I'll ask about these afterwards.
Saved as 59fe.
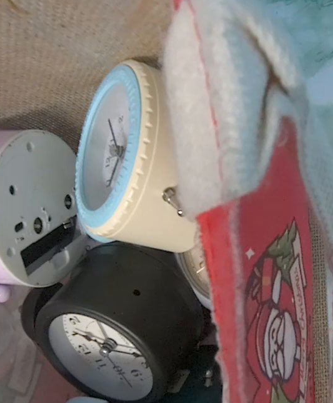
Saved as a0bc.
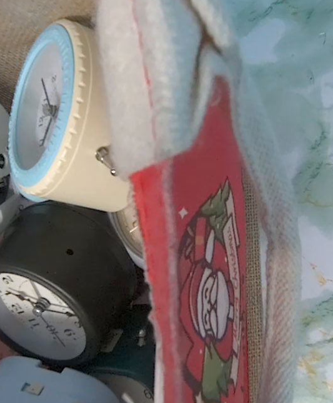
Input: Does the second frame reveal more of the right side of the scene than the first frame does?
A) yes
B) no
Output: A) yes
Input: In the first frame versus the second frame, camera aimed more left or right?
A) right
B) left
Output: B) left
